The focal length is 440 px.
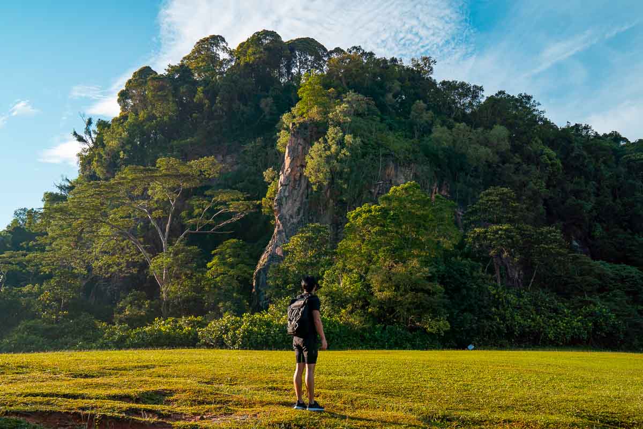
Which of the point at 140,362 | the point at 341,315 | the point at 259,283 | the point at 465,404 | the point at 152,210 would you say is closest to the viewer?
the point at 465,404

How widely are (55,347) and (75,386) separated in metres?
19.5

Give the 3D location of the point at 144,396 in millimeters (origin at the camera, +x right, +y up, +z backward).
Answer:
(-2760, -2835, -6891)

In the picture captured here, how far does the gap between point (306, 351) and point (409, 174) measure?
98.2ft

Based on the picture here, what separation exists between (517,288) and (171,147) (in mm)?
35273

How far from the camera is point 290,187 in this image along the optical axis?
110 feet

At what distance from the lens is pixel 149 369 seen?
9.48m

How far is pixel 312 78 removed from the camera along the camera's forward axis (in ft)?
119

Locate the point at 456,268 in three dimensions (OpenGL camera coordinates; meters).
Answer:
(7.87, -3.16, -25.72)

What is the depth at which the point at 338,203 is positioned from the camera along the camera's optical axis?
109ft

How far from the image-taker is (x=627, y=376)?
11.0m

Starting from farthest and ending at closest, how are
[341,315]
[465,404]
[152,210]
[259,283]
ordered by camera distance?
[152,210] → [259,283] → [341,315] → [465,404]

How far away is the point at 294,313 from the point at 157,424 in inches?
89.0

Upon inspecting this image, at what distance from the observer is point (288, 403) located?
6621mm

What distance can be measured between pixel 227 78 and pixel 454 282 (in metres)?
34.3

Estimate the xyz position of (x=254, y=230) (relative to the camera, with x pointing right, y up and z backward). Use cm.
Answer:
(-611, -148, -4016)

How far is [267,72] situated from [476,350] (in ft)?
136

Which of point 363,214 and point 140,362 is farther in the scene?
point 363,214

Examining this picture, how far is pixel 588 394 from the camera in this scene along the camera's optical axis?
317 inches

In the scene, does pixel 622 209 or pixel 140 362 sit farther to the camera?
pixel 622 209

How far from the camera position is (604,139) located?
54156 mm

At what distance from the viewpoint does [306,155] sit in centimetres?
3366

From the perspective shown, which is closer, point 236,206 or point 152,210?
point 236,206
